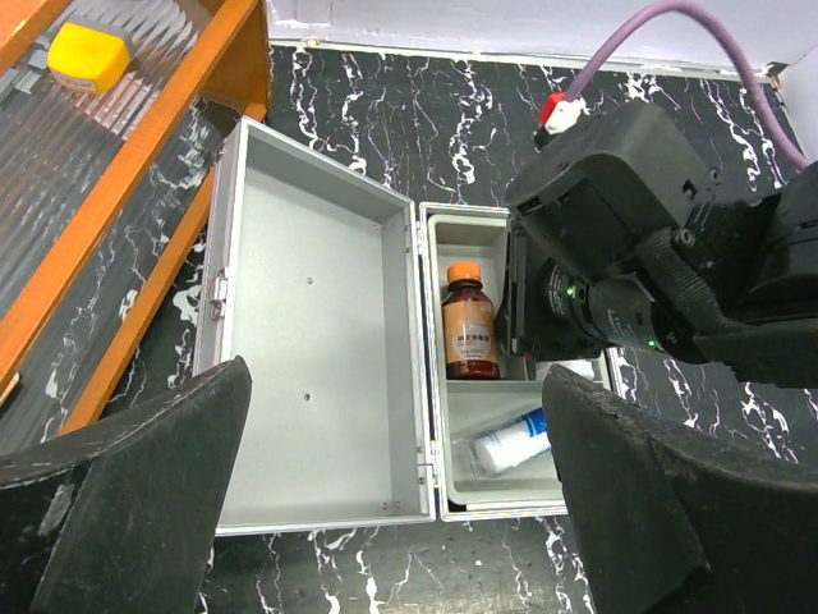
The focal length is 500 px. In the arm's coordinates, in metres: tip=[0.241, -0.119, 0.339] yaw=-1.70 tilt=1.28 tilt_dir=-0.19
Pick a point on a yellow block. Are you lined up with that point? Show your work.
Yellow block: pixel (90, 58)
Spot straight below the gripper: (335, 456)
Gap right in the picture ≈ -0.194 m
Gap up in the picture ≈ 0.260 m
Picture right, in the arm's axes = (cos(yaw), sin(yaw)) = (cos(-1.70), sin(-1.70)) = (-0.129, -0.992)
Picture up, in the arm's axes = (-sin(yaw), cos(yaw)) = (0.992, -0.129)
Move = gap right × picture right + gap up × picture up = -0.194 × (-0.129, -0.992) + 0.260 × (0.992, -0.129) = (0.283, 0.159) m
Target = tip + move = (0.241, -0.119) + (0.283, 0.159) = (0.524, 0.040) m
Length of the move = √(0.283² + 0.159²) = 0.325 m
Lined up (within 0.02 m)? 0.325 ≥ 0.02, so no
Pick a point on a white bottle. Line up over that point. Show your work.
White bottle: pixel (501, 450)
Spot straight below the gripper: (335, 456)
Gap right in the picture ≈ 0.121 m
Gap up in the picture ≈ 0.009 m
Picture right, in the arm's axes = (cos(yaw), sin(yaw)) = (cos(-1.70), sin(-1.70)) = (-0.129, -0.992)
Picture up, in the arm's axes = (-sin(yaw), cos(yaw)) = (0.992, -0.129)
Move = gap right × picture right + gap up × picture up = 0.121 × (-0.129, -0.992) + 0.009 × (0.992, -0.129) = (-0.007, -0.121) m
Target = tip + move = (0.241, -0.119) + (-0.007, -0.121) = (0.234, -0.240) m
Length of the move = √((-0.007)² + (-0.121)²) = 0.121 m
Lined up to begin with (within 0.02 m)? 0.121 ≥ 0.02, so no
